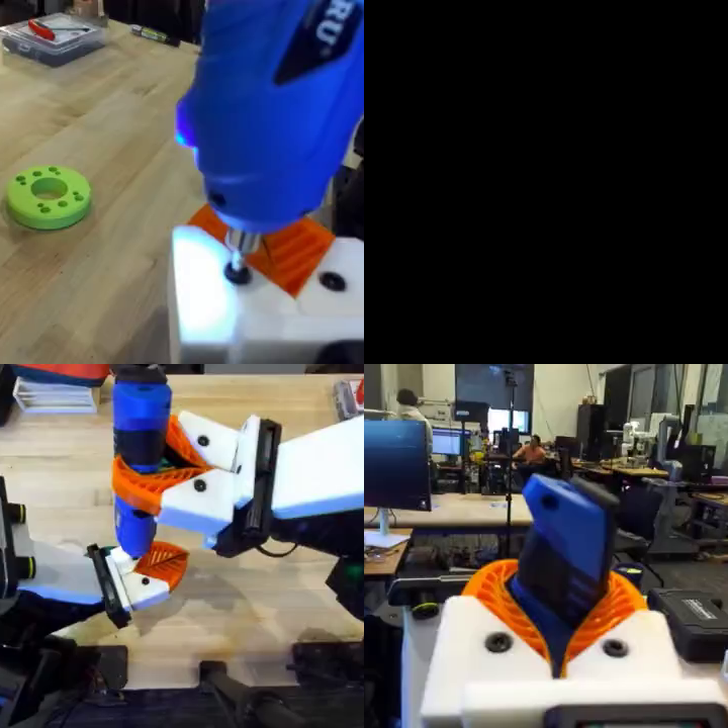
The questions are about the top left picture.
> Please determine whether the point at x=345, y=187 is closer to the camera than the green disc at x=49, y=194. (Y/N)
N
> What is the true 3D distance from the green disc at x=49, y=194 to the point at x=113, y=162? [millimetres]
108 mm
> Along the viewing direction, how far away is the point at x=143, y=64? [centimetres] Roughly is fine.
78 cm
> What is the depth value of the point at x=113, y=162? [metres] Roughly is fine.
0.48 m
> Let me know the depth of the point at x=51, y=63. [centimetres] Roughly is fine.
68 cm
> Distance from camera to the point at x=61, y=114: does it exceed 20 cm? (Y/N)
Y
